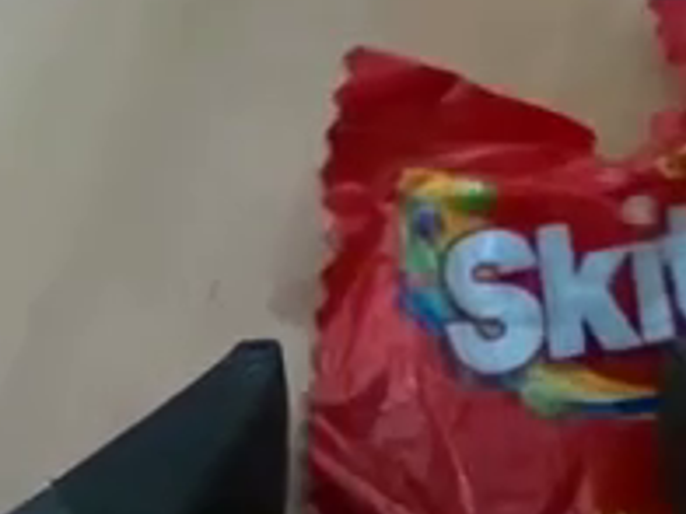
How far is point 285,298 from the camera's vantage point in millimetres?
122

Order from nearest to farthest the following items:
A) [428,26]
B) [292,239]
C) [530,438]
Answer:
1. [530,438]
2. [292,239]
3. [428,26]

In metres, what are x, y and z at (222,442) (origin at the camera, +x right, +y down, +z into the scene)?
(-0.009, 0.013, 0.083)

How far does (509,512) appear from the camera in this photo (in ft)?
0.332

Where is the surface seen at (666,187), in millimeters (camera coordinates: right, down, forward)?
(33, -7, 116)

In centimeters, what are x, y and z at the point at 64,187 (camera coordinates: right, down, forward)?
(-3.1, -0.8, 12.8)

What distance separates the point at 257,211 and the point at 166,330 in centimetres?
1.8

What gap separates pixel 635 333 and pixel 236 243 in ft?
0.146

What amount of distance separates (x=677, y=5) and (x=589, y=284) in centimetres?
5.5

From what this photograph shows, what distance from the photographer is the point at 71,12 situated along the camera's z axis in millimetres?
144

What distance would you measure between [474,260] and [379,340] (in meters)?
0.013

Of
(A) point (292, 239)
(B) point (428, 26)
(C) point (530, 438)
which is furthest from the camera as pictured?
(B) point (428, 26)

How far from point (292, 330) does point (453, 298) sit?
0.063ft

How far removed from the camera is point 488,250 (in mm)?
113

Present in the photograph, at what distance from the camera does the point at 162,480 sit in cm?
7.8

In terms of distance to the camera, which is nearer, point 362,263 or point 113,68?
point 362,263

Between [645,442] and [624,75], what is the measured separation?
58 mm

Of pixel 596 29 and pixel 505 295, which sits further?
pixel 596 29

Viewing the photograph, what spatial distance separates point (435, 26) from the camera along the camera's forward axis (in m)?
0.147

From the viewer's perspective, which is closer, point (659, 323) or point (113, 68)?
point (659, 323)

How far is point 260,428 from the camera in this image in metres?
0.091

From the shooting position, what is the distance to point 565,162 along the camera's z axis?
12.1 cm

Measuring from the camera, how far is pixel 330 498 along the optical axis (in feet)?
0.347
